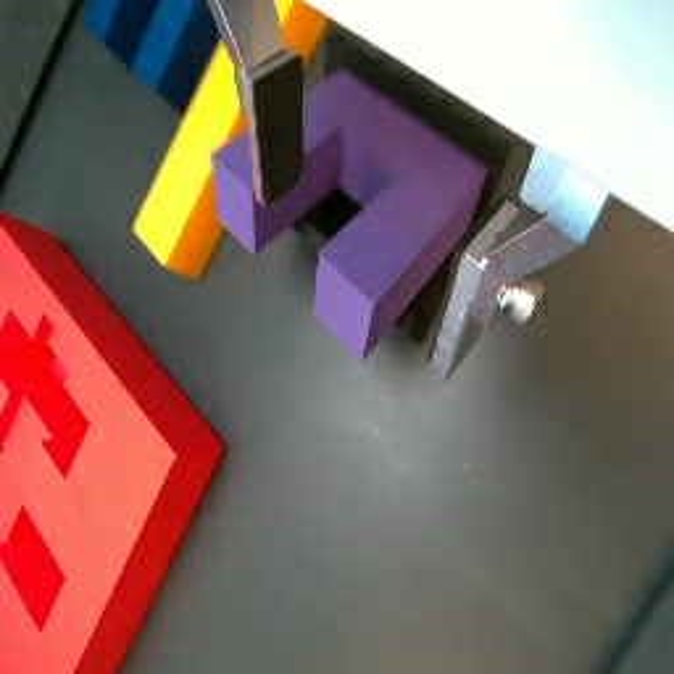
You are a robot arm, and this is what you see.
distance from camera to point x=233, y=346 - 29.2 centimetres
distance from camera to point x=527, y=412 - 22.4 centimetres
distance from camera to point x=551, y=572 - 21.4 centimetres
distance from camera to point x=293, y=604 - 26.0 centimetres
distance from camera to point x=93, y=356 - 26.4 centimetres
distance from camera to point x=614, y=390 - 21.1 centimetres
